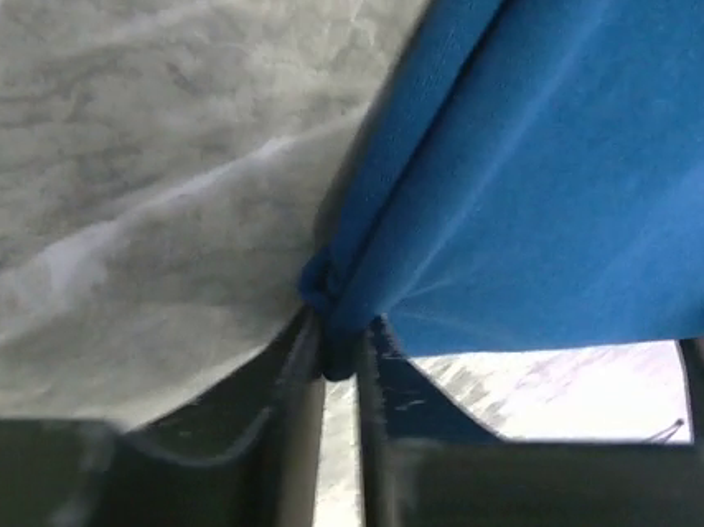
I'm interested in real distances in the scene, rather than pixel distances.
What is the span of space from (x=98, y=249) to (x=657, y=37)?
0.13 m

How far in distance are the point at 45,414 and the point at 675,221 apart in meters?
0.19

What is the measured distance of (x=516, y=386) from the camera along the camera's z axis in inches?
11.13

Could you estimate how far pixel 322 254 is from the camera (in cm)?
13.8

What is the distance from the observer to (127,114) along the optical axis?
3.60 inches

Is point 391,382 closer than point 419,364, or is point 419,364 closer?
point 391,382

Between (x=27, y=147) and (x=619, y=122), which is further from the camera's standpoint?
(x=619, y=122)

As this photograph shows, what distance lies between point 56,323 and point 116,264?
1.5 cm

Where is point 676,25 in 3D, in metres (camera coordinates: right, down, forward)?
(0.074, -0.055, 0.143)

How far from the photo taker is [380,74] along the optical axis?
0.370ft

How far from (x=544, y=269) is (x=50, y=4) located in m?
0.15

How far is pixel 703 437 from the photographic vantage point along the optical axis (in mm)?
256

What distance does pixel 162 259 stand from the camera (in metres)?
0.11

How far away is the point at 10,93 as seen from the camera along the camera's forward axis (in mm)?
81

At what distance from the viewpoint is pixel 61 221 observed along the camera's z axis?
98 millimetres

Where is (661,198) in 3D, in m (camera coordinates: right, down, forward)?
(0.094, -0.020, 0.191)

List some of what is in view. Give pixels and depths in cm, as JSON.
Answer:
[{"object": "t-shirt", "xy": [615, 119], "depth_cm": 15.6}]

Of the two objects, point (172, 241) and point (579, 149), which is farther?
point (579, 149)
